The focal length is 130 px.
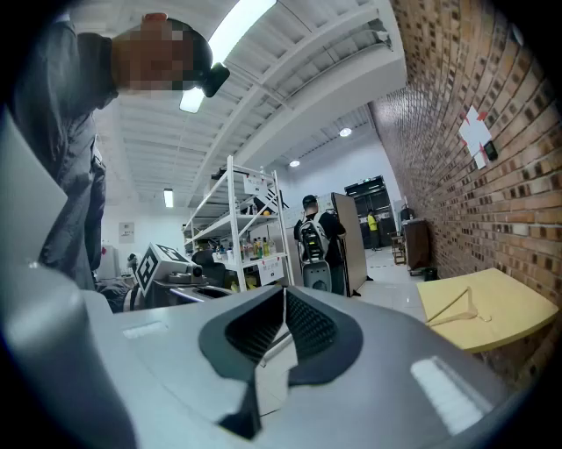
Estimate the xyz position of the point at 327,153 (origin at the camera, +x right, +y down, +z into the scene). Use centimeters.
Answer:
(156.8, -253.8, 437.4)

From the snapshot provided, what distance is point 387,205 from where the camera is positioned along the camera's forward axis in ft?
12.431

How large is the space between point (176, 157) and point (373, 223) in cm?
638.1

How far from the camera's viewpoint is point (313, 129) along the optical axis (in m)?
2.312

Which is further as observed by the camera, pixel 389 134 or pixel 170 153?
pixel 170 153

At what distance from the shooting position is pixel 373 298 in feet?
6.186

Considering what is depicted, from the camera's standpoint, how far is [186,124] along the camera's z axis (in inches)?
81.43

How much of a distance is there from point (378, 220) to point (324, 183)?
2312 mm

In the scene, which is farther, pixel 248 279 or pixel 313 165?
pixel 313 165

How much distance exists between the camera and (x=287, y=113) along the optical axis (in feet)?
6.959

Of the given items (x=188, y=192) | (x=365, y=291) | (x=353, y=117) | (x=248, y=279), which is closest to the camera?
(x=248, y=279)

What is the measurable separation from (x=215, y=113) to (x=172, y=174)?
98.69 inches

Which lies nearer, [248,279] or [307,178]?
[248,279]

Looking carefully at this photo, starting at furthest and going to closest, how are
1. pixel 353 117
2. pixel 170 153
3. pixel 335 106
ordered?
pixel 353 117 → pixel 170 153 → pixel 335 106

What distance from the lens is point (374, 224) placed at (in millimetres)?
4129

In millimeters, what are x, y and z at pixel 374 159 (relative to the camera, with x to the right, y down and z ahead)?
(2926, -2066, 3572)

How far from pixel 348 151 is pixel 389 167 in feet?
4.810

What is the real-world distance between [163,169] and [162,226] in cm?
198.1

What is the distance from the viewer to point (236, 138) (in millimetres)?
2874

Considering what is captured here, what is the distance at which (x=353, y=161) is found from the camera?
3.956m

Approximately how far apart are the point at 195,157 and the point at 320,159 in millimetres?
4066

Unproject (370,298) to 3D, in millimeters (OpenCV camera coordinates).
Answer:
(1522, 1332, 1925)

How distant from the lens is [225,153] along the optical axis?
10.613ft
